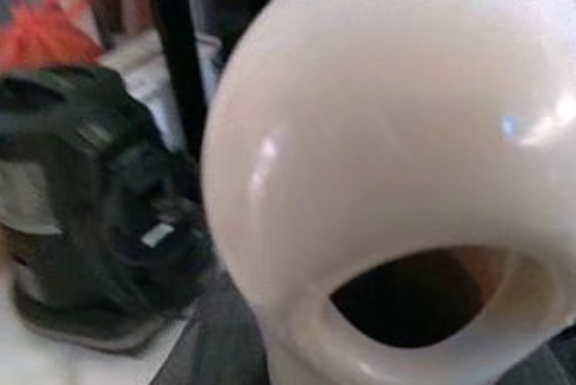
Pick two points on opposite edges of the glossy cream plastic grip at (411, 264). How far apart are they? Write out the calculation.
True span ≈ 3.4 cm
Endpoints: (210, 114), (530, 352)
Apparent span = √((530 − 210)² + (352 − 114)²) = 399 px
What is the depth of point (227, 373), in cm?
7.1
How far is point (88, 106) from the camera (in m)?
0.916
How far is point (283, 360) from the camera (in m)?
0.061
